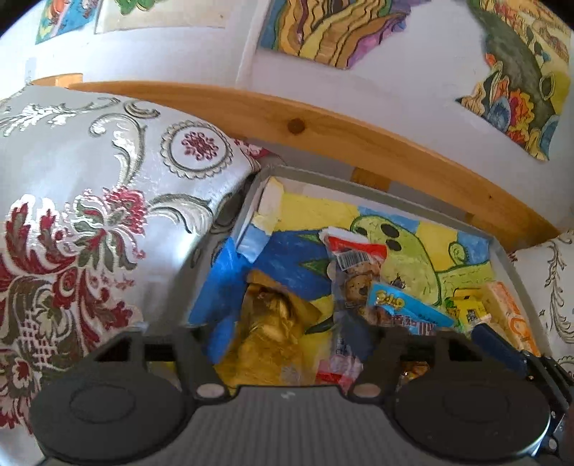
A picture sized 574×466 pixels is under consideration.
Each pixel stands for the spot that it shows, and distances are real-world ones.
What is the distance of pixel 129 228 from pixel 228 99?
0.196m

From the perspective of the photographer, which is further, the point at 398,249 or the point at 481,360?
the point at 398,249

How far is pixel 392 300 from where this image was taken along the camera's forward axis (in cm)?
17.4

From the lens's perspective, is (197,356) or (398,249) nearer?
(197,356)

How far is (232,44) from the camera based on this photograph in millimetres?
277

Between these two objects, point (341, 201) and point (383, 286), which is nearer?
point (383, 286)

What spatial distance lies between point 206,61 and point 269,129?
0.157 m

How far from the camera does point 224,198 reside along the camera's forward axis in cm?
21.8

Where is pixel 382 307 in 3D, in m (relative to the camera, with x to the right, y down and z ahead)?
(0.063, 0.040, 0.170)

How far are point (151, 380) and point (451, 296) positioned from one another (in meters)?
0.268

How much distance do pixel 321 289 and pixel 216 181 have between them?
127 mm

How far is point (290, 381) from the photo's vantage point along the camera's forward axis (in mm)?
144

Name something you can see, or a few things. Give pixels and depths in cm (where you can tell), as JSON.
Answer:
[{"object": "blue packet", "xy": [405, 312], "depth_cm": 17.0}, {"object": "crumpled gold wrapper", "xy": [276, 319], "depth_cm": 17.2}, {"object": "orange box", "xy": [509, 312], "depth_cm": 20.5}, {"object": "shallow grey tray", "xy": [502, 247], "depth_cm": 29.4}, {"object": "clear cookie pack", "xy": [355, 272]}]

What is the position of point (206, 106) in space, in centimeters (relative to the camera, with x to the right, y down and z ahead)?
(-9.7, -16.6, 26.8)

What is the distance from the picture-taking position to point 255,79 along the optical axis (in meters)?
0.305

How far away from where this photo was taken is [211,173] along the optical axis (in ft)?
0.691

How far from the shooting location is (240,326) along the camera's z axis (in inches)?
6.53

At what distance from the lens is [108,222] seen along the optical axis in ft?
0.489
